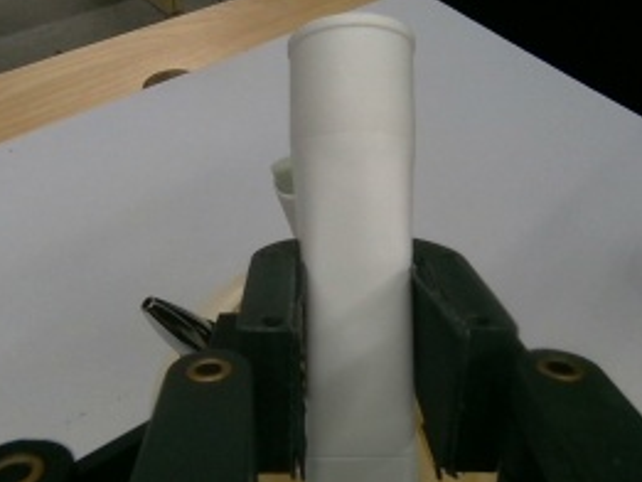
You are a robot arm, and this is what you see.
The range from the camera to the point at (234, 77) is 0.38 meters.
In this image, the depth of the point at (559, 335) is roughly 0.28 meters.
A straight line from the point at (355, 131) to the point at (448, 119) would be 0.33 meters long.
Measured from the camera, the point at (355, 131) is 0.08 meters away.
